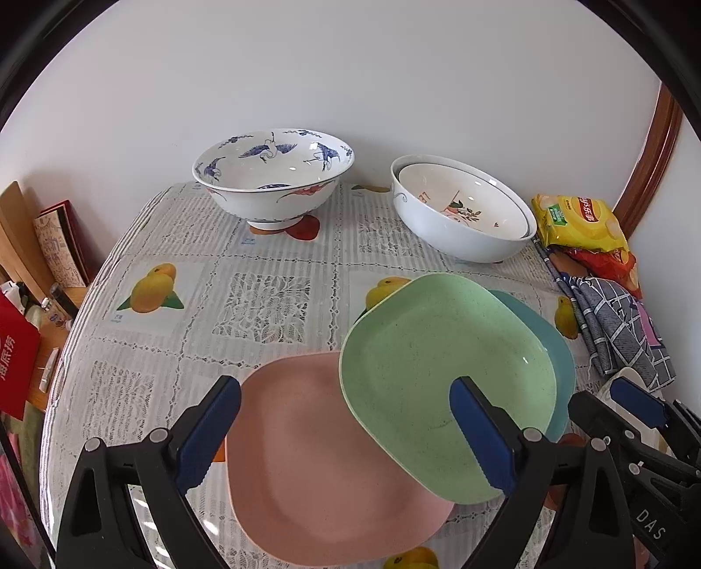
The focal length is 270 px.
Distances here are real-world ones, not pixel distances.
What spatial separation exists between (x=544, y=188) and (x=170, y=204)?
0.65 meters

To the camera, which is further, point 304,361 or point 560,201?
point 560,201

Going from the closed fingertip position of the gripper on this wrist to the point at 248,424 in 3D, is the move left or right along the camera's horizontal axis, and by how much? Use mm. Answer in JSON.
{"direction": "left", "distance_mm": 64}

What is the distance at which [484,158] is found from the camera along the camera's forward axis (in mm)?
353

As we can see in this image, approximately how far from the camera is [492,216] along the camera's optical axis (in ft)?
1.09

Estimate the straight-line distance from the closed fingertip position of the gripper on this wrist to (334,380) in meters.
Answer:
0.06

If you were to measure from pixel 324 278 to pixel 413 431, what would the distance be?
162 millimetres

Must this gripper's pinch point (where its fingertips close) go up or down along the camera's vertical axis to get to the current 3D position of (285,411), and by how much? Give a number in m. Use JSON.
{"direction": "down", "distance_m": 0.039}

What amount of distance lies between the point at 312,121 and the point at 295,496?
0.42 metres

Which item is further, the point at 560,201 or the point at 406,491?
the point at 560,201

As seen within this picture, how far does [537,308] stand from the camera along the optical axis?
264 millimetres

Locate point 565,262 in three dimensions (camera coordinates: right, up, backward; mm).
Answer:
(356, 68, -325)

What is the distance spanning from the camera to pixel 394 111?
0.31 meters

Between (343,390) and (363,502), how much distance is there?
89mm

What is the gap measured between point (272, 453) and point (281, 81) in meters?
0.42

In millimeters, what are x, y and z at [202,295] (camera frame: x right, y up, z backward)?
(-137, 9, -231)

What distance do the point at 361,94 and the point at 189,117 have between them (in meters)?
0.26

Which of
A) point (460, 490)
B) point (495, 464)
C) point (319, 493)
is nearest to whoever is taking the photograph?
point (495, 464)

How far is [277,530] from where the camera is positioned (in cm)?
12.0

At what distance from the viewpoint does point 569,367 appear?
0.635ft

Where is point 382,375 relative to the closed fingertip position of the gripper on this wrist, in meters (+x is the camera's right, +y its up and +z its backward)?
(0.024, -0.010, -0.038)

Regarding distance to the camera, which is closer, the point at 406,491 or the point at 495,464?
the point at 495,464

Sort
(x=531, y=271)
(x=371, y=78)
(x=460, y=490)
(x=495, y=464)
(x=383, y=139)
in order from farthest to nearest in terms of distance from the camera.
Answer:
(x=383, y=139) → (x=531, y=271) → (x=371, y=78) → (x=460, y=490) → (x=495, y=464)

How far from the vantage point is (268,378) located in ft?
0.57

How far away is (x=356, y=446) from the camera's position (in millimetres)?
164

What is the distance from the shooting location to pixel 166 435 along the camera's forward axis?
0.205 ft

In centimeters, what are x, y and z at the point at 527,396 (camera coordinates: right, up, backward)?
(13.1, -6.6, -15.5)
